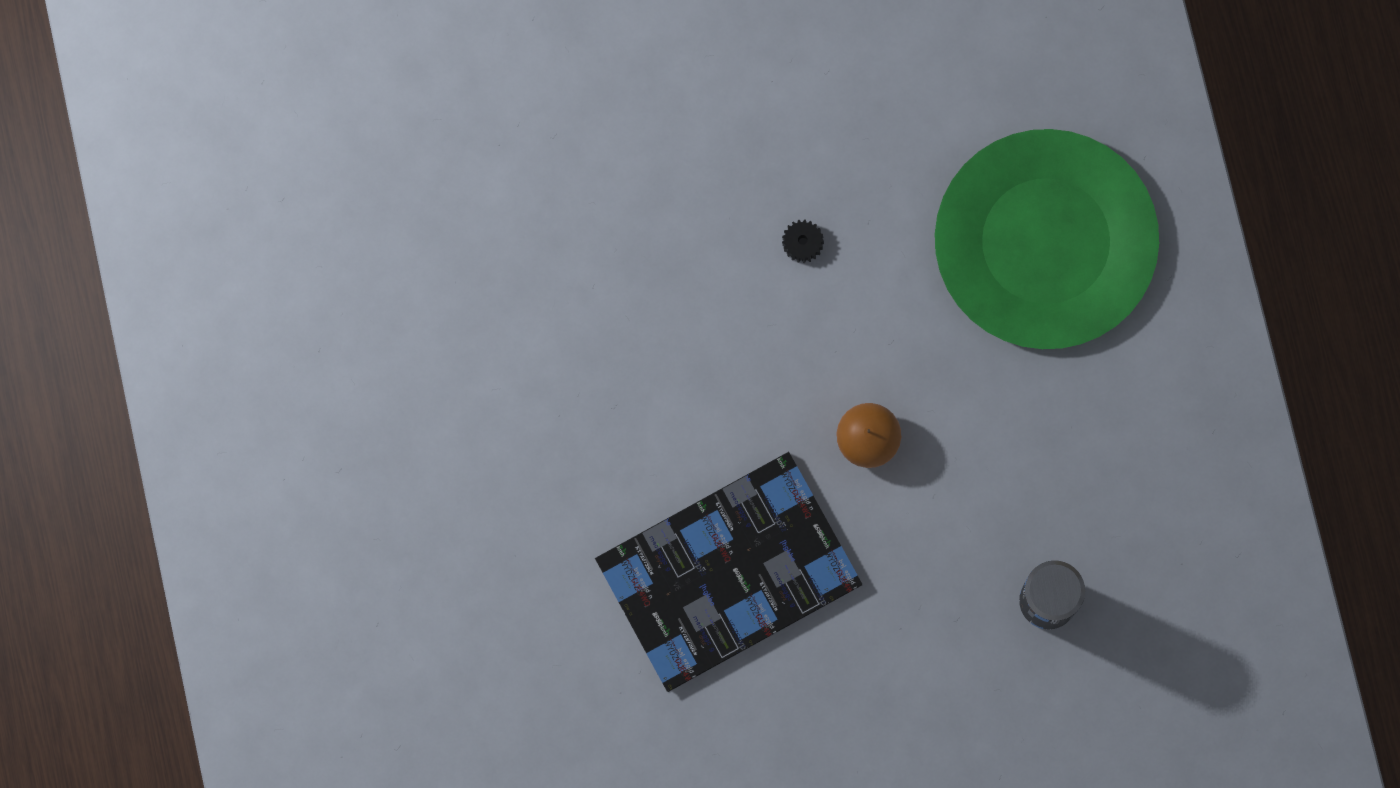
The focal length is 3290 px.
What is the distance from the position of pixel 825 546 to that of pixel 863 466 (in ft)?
0.27

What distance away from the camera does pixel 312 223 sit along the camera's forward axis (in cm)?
311.5

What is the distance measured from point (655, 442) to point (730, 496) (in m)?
0.09

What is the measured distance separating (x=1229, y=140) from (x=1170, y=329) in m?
0.85

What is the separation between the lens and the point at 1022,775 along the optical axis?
9.871 ft

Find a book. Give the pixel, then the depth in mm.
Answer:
[728, 571], 3035 mm

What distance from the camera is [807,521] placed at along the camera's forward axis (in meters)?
3.04

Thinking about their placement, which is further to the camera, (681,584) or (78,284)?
(78,284)

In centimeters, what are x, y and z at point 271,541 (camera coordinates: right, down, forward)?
(-40.0, 13.8, 307.7)

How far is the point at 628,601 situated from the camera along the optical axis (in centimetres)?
303.6

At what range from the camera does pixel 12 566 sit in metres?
3.87

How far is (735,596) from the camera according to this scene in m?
3.03

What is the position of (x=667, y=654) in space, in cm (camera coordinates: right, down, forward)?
(-3.0, 24.0, 302.8)

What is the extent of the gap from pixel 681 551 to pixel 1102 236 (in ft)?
1.61

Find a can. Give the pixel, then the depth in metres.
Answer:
[1052, 594], 2.895 metres

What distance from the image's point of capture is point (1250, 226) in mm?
3839

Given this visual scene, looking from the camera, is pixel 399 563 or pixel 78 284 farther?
pixel 78 284

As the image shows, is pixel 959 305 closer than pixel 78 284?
Yes

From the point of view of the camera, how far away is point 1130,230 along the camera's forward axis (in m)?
3.06
